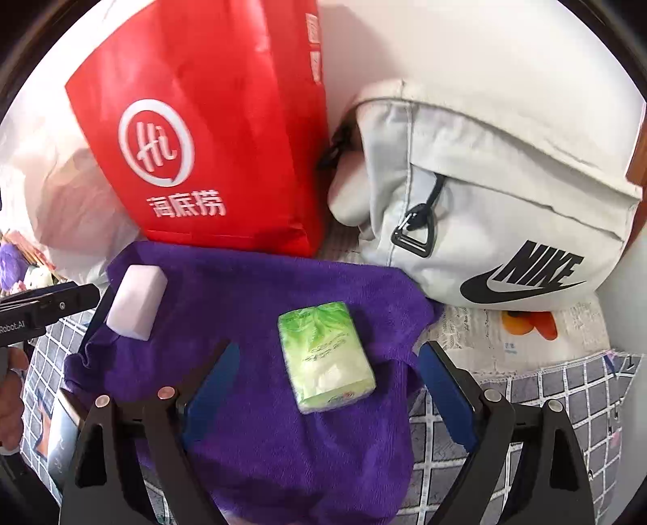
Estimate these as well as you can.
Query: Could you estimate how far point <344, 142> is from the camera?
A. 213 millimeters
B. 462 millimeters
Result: A. 213 millimeters
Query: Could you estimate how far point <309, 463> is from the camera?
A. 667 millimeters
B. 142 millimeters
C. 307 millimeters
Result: B. 142 millimeters
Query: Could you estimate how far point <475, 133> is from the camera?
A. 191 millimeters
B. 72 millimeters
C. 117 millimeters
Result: C. 117 millimeters
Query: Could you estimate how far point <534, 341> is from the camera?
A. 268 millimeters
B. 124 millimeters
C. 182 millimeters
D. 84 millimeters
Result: C. 182 millimeters
